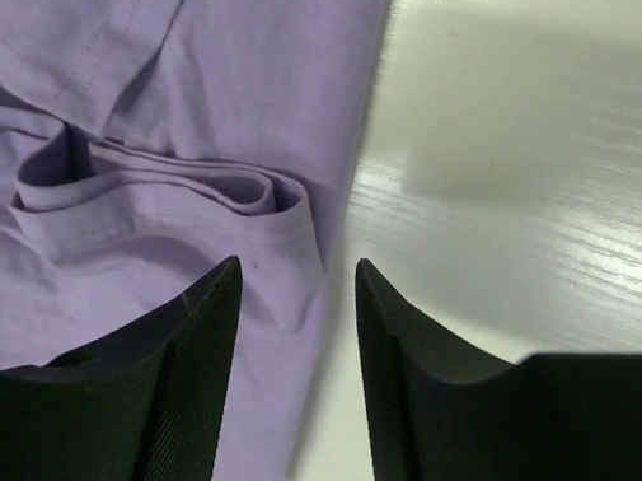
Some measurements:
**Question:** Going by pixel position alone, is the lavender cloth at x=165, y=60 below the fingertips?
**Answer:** Nope.

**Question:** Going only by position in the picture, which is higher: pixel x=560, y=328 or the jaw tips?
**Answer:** The jaw tips.

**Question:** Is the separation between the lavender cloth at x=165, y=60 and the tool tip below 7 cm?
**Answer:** Nope.

